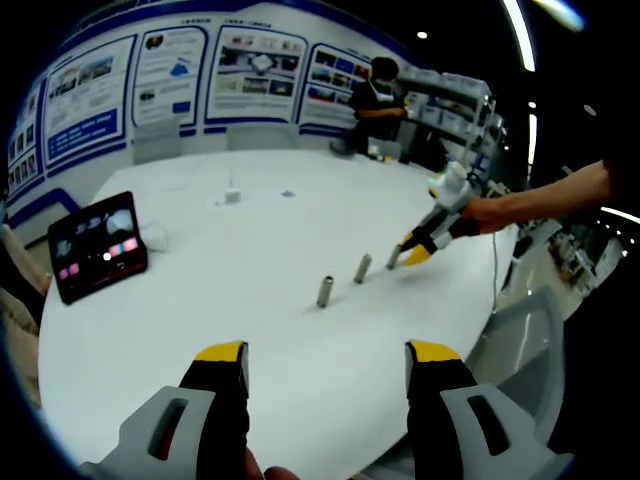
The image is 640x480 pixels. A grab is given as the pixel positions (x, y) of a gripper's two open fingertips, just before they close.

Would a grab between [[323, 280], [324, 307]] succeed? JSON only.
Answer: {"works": true}

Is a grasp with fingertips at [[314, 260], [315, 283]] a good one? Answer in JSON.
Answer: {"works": false, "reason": "misses"}

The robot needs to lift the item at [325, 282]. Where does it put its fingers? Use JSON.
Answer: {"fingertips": [[314, 290], [334, 294]]}

